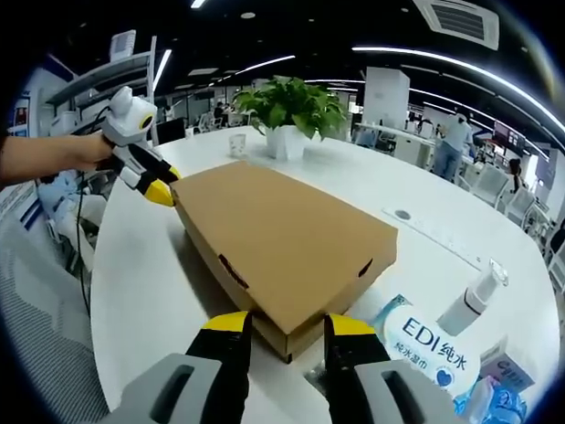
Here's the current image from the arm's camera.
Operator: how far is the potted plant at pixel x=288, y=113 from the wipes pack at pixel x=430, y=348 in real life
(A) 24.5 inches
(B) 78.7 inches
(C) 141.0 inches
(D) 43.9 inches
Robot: (A) 24.5 inches
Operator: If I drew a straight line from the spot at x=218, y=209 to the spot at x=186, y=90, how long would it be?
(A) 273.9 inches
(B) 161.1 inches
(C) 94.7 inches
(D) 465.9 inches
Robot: (A) 273.9 inches
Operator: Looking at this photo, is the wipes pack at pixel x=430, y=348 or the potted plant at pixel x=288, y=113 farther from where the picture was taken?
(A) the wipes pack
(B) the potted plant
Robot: (B) the potted plant
